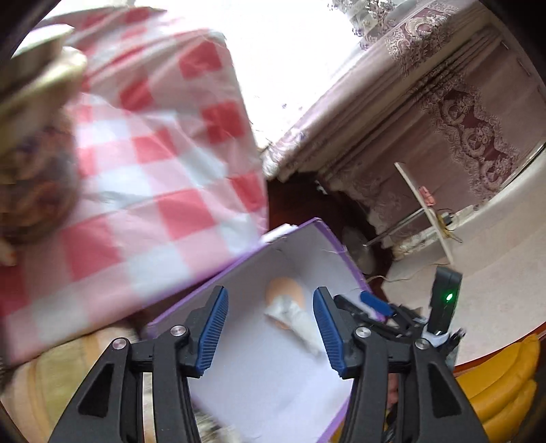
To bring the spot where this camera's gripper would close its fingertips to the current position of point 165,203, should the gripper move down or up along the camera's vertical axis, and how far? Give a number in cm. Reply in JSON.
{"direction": "up", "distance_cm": 6.9}

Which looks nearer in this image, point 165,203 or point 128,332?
point 128,332

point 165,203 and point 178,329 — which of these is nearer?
point 178,329

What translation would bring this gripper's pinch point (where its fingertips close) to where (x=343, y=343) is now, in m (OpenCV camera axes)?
(0.028, 0.007, -0.061)

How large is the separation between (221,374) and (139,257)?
19.9cm

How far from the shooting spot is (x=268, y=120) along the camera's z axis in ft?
3.593

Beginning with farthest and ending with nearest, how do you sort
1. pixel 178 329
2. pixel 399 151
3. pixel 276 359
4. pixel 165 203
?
pixel 399 151 → pixel 276 359 → pixel 165 203 → pixel 178 329

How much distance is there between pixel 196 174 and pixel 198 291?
0.480 feet

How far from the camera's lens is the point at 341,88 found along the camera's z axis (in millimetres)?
764

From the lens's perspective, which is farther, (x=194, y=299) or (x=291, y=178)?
(x=291, y=178)

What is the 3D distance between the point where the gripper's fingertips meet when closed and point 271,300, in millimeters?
223

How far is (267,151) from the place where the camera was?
1.174 metres

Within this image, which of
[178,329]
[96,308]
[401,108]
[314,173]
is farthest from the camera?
[314,173]

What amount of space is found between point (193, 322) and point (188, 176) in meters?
0.205

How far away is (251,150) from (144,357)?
28.6 cm

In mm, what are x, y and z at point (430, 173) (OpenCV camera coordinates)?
(1250, -477, 1222)

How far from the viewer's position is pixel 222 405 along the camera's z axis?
0.217 m

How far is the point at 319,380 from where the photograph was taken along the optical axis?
1.049 feet

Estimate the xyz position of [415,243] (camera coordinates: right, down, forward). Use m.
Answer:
(1.286, 0.073, 1.523)

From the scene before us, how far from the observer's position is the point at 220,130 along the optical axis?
0.260 m

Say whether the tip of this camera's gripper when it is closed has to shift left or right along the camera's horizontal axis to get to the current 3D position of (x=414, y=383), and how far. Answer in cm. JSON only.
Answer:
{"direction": "right", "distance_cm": 4.9}

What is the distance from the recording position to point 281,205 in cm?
134.9

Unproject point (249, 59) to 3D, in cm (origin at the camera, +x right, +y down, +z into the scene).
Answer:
(-7.8, -69.2, 61.0)

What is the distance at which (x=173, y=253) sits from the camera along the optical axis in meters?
0.192

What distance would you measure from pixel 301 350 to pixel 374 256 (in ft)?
4.947

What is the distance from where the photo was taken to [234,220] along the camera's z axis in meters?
0.252

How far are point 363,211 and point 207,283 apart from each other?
184.9 cm
